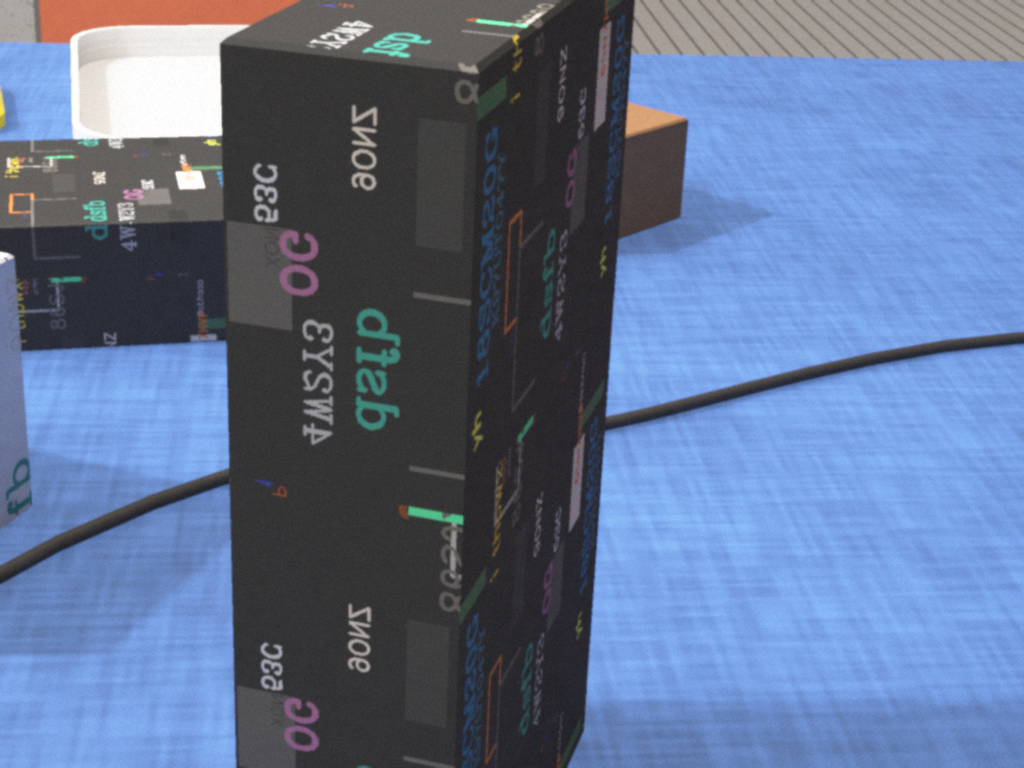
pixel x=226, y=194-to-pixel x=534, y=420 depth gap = 42 mm
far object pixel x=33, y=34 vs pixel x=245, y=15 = Pixel x=245, y=15
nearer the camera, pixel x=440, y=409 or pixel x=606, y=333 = Pixel x=440, y=409
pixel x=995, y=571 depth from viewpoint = 446 mm
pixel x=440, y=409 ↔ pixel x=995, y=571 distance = 238 mm
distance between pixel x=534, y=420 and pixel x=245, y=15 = 3308 mm
